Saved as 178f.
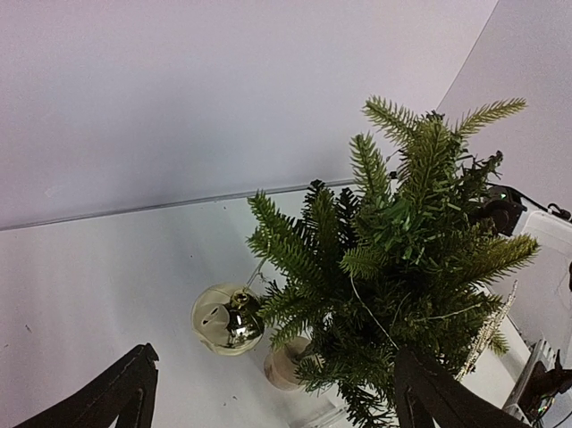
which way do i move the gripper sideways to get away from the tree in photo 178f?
left
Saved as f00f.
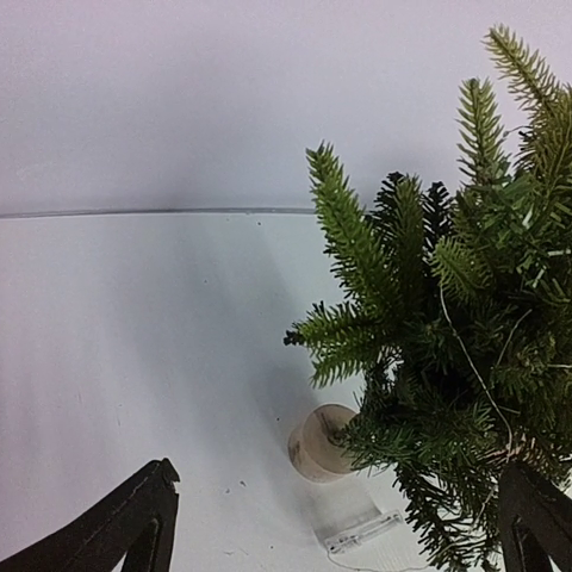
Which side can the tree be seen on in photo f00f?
right
